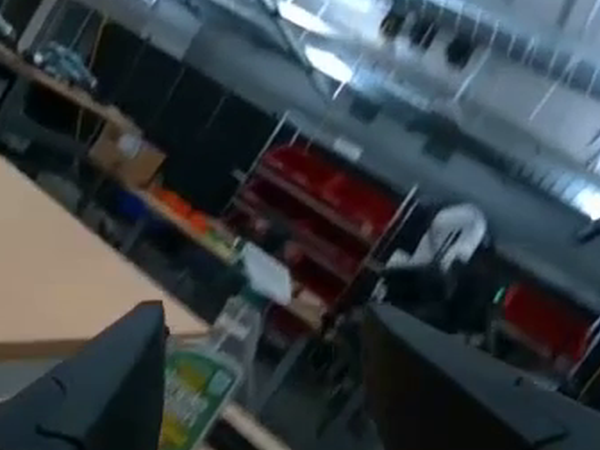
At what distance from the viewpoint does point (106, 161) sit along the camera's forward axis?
400.7cm

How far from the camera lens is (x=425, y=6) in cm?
505.2

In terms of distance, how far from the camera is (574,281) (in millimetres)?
5632

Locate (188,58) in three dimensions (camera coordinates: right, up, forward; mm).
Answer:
(-1163, 1724, 5885)

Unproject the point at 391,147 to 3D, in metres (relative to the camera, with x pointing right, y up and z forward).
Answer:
(0.877, 0.763, 5.863)

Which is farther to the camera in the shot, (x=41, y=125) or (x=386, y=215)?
(x=386, y=215)

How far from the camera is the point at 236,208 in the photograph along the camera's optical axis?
5.45 m

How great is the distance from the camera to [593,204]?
5.63 meters

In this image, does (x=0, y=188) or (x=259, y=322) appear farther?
(x=0, y=188)

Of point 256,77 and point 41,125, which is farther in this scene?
point 256,77

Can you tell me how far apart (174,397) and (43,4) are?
5.88 m

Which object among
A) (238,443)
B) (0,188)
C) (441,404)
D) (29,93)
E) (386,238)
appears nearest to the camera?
(441,404)

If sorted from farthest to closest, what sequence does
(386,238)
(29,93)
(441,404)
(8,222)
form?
(386,238), (29,93), (8,222), (441,404)

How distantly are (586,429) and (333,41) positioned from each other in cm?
613.9

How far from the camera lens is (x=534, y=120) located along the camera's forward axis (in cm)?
523.7

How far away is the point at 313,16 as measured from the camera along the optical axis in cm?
583.2

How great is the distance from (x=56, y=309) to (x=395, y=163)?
5.21m

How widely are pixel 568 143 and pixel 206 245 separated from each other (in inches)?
130.64

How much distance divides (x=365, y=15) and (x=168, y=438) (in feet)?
18.23

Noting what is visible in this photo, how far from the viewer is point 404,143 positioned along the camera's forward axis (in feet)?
19.26

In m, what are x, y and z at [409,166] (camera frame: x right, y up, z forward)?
(1.039, 0.563, 5.812)

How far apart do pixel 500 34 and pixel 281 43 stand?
85.84 inches

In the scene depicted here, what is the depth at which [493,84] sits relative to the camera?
538.0 cm
